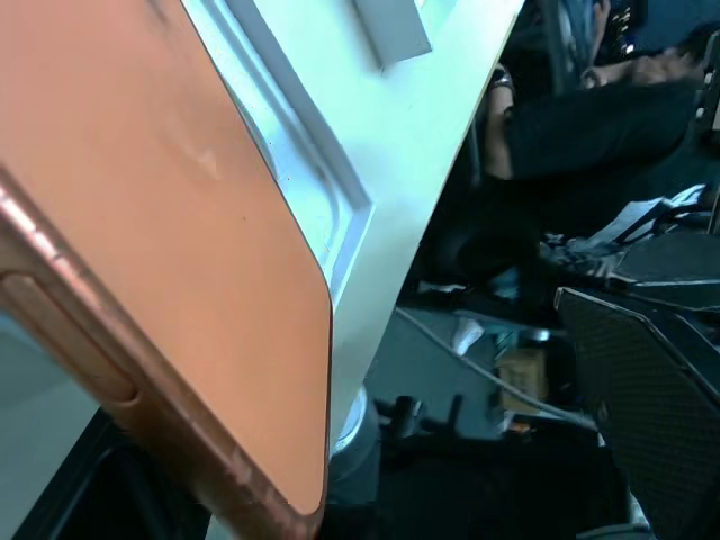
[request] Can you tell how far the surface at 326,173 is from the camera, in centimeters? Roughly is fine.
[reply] Around 22 centimeters
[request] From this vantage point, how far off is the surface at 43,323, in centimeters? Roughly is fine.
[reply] Around 5 centimeters
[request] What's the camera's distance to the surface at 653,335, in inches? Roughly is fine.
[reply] Around 3 inches
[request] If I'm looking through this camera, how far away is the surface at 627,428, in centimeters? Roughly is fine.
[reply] Around 7 centimeters
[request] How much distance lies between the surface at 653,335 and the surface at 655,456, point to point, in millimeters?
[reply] Around 18 millimeters
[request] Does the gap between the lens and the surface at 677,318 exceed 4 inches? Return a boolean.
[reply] False
